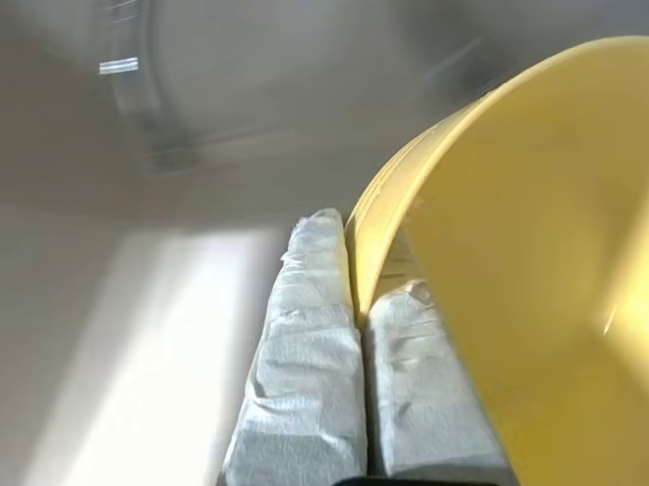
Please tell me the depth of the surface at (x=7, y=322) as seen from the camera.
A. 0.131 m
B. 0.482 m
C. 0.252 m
B. 0.482 m

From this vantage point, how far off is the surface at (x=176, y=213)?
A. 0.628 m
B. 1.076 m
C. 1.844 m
A. 0.628 m

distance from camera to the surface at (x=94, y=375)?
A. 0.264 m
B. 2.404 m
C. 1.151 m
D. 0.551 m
D. 0.551 m

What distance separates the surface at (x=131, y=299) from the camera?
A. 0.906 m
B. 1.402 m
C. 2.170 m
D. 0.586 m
D. 0.586 m

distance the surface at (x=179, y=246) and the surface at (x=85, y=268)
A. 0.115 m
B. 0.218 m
A. 0.115 m

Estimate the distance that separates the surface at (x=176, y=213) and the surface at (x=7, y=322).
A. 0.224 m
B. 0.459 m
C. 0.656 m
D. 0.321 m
A. 0.224 m

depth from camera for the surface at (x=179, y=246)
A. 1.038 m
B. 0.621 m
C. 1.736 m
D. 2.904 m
B. 0.621 m

